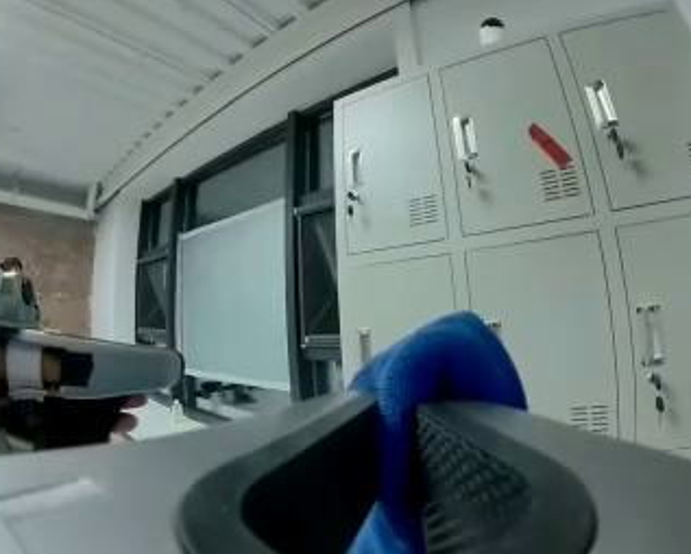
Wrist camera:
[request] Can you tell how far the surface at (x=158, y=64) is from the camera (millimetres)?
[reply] ~2264mm
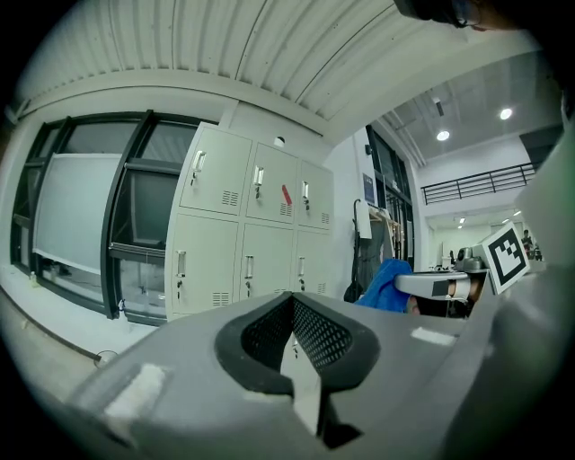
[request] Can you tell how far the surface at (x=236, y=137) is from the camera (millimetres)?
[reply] ~592mm
